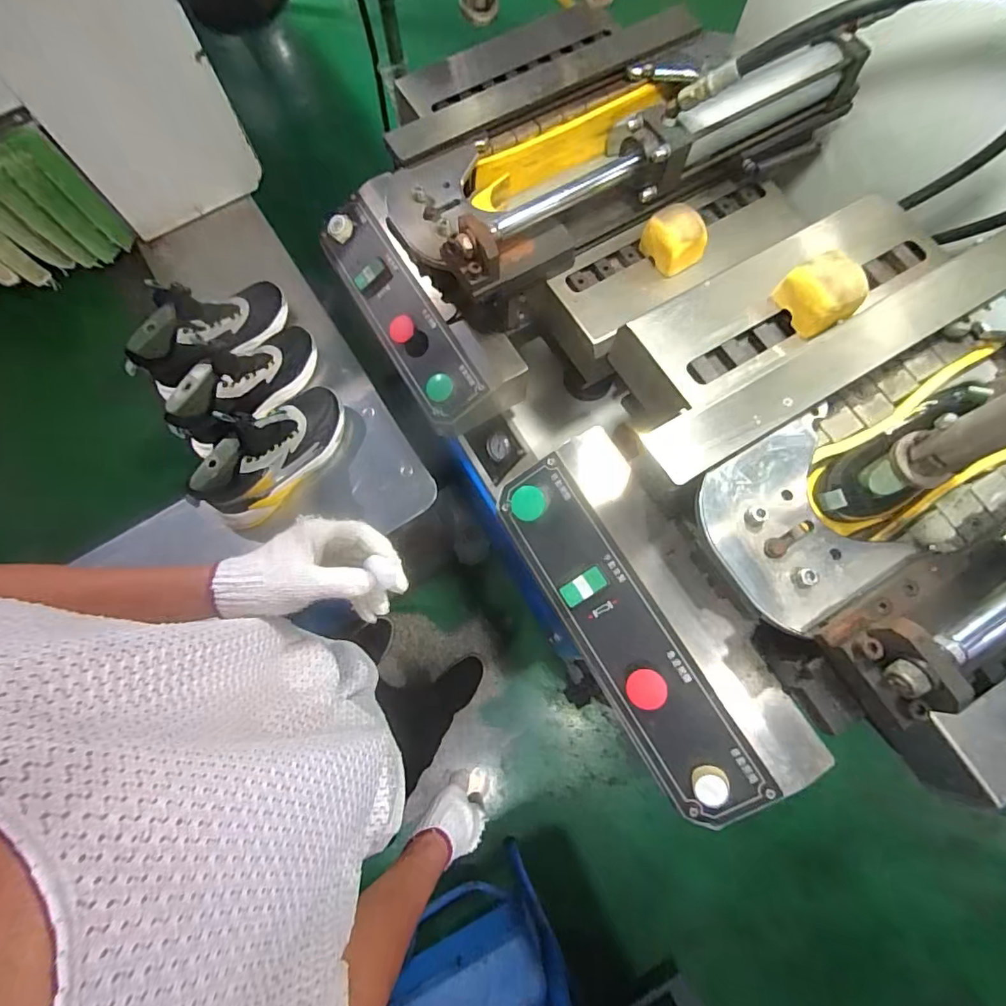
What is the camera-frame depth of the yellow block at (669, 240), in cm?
63.0
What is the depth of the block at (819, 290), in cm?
51.3
